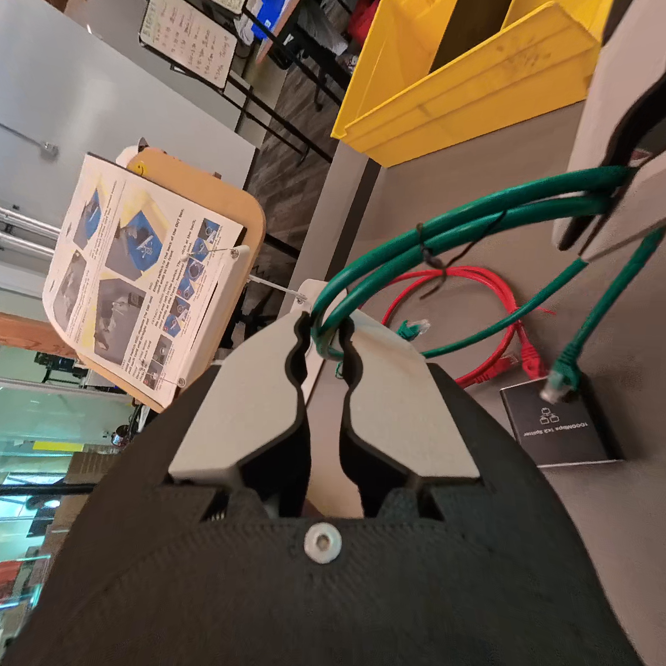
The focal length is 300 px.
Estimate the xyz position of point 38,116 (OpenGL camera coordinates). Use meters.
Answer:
(-3.165, 2.319, -3.130)

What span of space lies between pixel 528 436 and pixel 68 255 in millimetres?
671

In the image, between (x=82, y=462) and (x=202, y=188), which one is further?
(x=82, y=462)

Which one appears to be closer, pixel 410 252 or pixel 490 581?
pixel 490 581

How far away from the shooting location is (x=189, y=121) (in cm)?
388.6

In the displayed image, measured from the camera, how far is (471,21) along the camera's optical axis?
341 mm

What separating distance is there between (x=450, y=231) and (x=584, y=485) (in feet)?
0.702

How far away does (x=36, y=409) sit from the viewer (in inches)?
155.91

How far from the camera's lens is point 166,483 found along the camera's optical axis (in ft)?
0.198

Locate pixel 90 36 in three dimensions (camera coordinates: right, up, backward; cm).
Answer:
(-268.9, 326.6, -325.2)

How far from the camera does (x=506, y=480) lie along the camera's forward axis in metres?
0.062

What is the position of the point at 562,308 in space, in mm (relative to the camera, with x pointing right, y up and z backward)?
(179, 19, -239)

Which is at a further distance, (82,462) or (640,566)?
(82,462)

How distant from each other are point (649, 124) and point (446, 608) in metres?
0.148

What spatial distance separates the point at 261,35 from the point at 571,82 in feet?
8.678

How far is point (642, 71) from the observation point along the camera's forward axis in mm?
93

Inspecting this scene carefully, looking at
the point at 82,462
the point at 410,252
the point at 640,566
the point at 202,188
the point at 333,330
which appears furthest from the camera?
the point at 82,462

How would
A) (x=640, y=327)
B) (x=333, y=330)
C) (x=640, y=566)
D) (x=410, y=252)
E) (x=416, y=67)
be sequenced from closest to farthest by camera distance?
(x=410, y=252)
(x=333, y=330)
(x=640, y=566)
(x=640, y=327)
(x=416, y=67)

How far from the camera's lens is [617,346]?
20.7 centimetres

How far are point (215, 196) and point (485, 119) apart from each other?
1.079 feet

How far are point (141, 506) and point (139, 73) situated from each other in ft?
17.079

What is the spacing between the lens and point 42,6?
3.023 meters

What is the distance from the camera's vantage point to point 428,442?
0.070m
